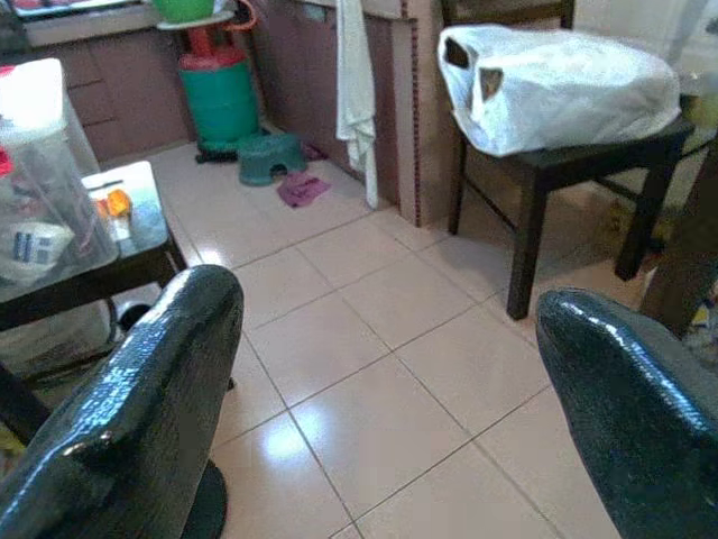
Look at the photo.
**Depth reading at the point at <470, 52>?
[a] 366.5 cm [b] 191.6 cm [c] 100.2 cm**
c

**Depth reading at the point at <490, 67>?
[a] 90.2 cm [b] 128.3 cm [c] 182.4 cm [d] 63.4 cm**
a

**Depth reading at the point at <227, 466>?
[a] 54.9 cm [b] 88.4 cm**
b

